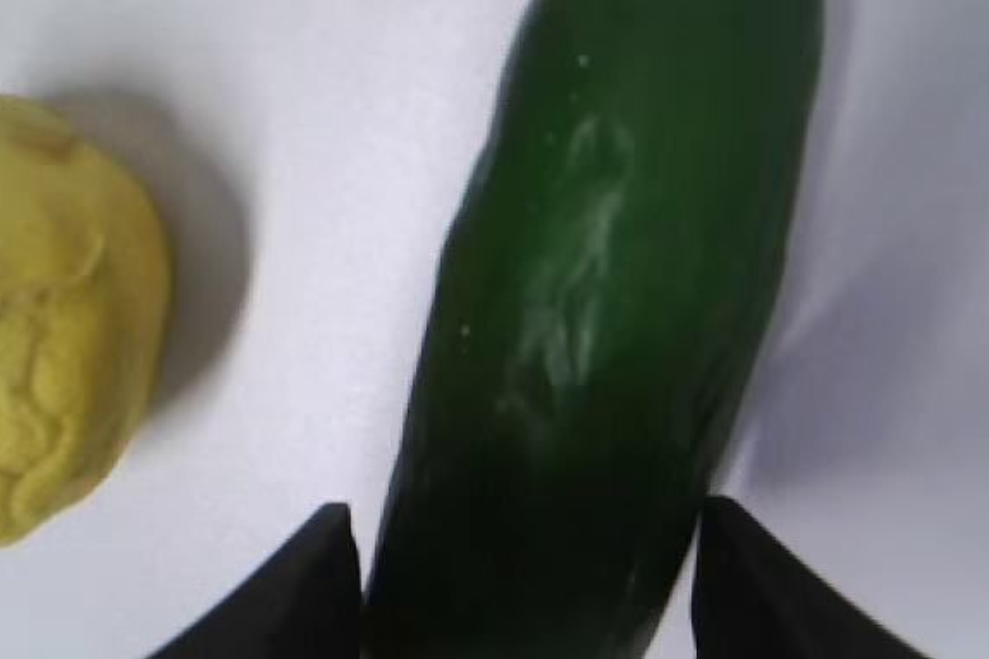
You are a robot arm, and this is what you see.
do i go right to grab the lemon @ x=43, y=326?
no
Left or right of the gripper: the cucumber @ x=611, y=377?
Pretty sure it's right.
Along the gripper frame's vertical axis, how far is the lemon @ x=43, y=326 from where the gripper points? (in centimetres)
Shift 3.4 cm up.
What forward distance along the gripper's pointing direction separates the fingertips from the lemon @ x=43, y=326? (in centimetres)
The lemon @ x=43, y=326: 0.6 cm.
